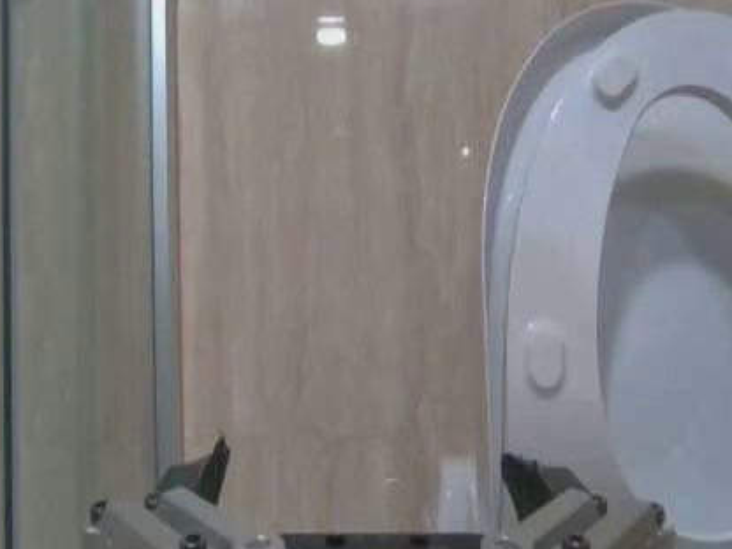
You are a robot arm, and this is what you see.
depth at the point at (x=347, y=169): 868 millimeters.
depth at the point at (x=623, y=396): 571 millimeters.
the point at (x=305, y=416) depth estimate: 826 millimeters.
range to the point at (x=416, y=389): 841 millimeters.
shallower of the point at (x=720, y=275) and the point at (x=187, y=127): The point at (x=720, y=275).
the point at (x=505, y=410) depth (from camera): 500 millimeters.
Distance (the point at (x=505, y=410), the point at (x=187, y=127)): 586 millimeters.
